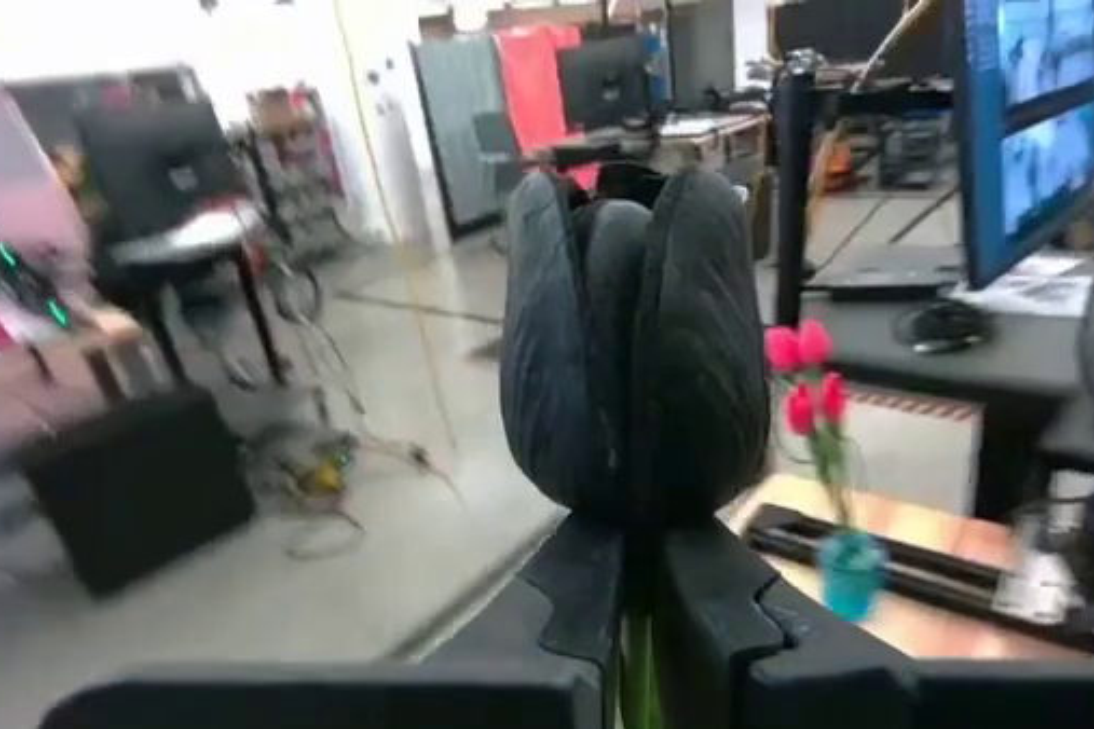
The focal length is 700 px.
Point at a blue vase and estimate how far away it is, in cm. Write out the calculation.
Pixel: (851, 557)
Edges: (821, 575), (883, 575)
Size in pixels = 883 - 821 = 62 px
Physical size ≈ 6.4 cm
Depth = focal length × physical size / size in pixels = 700 × 6.4 / 62 = 72.3 cm
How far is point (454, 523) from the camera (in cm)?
254.7
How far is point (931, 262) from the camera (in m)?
1.271
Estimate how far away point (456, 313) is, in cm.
472.0
